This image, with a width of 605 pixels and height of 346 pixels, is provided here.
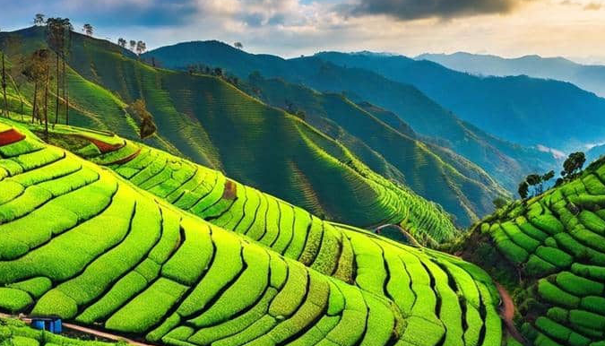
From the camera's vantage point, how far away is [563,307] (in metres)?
46.0

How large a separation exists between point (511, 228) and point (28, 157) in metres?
57.8

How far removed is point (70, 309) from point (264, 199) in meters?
39.1

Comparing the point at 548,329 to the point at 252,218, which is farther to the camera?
the point at 252,218

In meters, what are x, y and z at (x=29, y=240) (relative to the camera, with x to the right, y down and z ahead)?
(-19.73, 5.19, 37.96)

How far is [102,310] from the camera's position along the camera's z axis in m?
34.4

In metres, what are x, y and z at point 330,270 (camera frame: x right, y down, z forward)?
(3.38, 11.39, 55.33)

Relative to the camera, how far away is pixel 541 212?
63717 millimetres

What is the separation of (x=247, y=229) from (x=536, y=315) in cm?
3463

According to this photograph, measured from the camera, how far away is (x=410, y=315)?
45.5 m

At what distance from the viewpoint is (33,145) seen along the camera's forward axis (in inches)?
2119

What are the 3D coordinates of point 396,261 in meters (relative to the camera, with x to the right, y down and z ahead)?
(12.01, 11.23, 59.36)

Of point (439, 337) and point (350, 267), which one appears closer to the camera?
point (439, 337)

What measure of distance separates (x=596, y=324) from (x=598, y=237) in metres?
12.5

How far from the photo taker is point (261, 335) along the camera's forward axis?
3623 centimetres

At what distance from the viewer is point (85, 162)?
56064 mm

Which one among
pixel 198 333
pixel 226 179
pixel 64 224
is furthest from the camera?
pixel 226 179

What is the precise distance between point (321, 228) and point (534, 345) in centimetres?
3039

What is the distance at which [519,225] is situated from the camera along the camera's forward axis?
64.2m

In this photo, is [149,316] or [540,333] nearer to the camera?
[149,316]

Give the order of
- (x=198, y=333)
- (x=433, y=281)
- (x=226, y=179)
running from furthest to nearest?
(x=226, y=179) > (x=433, y=281) > (x=198, y=333)

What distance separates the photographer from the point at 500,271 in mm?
60746

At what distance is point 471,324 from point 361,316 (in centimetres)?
1304
